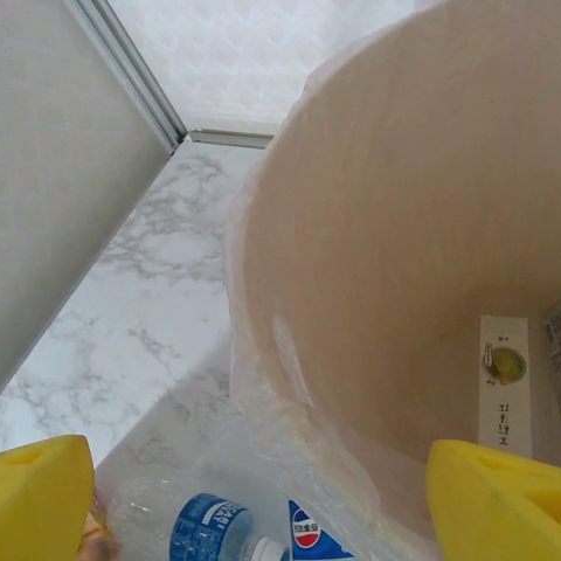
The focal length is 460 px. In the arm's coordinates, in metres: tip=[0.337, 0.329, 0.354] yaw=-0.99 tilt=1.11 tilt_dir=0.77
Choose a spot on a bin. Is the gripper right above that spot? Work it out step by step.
Bin: pixel (442, 180)
Spot straight below the gripper: (314, 502)
Offset right in the image ≈ 0.071 m
Offset up in the image ≈ 0.195 m
Image right, in the arm's axes = (cos(yaw), sin(yaw)) = (cos(-0.99), sin(-0.99)) = (0.549, -0.836)
Image up, in the arm's axes = (-sin(yaw), cos(yaw)) = (0.836, 0.549)
Move = offset right × image right + offset up × image up = 0.071 × (0.549, -0.836) + 0.195 × (0.836, 0.549) = (0.202, 0.048) m
New position = tip + move = (0.337, 0.329) + (0.202, 0.048) = (0.539, 0.377) m
Length of the move = √(0.202² + 0.048²) = 0.208 m
Lined up (within 0.02 m)? 0.208 ≥ 0.02, so no
